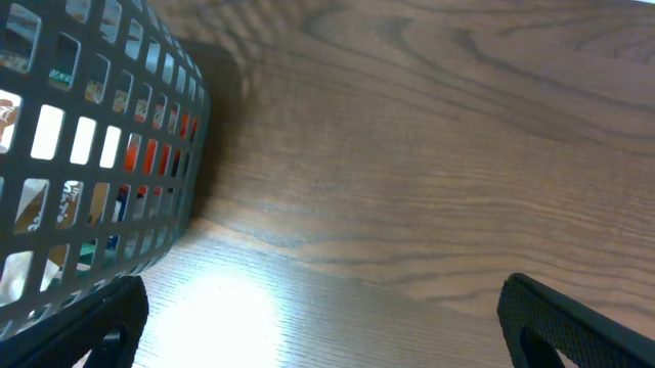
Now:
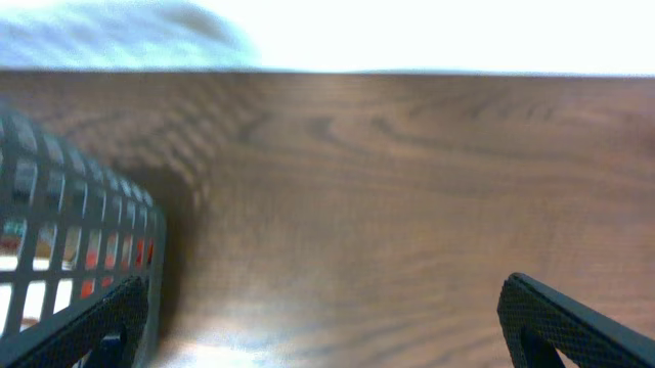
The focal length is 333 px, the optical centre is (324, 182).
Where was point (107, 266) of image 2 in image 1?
[154, 128]
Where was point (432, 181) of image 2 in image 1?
[507, 113]
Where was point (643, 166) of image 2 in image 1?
out of view
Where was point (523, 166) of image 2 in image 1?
[619, 115]
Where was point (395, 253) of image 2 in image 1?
[447, 181]
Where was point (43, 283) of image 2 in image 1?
[93, 121]
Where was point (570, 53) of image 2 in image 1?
out of view
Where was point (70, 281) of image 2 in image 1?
[118, 129]
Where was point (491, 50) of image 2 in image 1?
out of view
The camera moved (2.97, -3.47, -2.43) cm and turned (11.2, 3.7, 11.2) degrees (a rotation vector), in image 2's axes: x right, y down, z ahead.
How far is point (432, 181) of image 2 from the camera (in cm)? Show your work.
In image 1: (507, 113)
Lens distortion: small
With the camera's turn undone = (507, 113) rotated by (-11.2, -3.7, -11.2) degrees = (466, 150)
Parallax in x = 466 - 432 = 34 px
Pixels from centre = 466 - 324 = 142 px
Depth = (focal length * move right - pixels from centre * move ahead) / parallax = (333 * 2.97 - 142 * (-2.43)) / 34 = (989.01 - (-345.06)) / 34 = 1334.07 / 34 = 39.2 cm
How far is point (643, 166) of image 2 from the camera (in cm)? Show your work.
In image 1: out of view, so can't triangulate
Depth ~ 37.4 cm
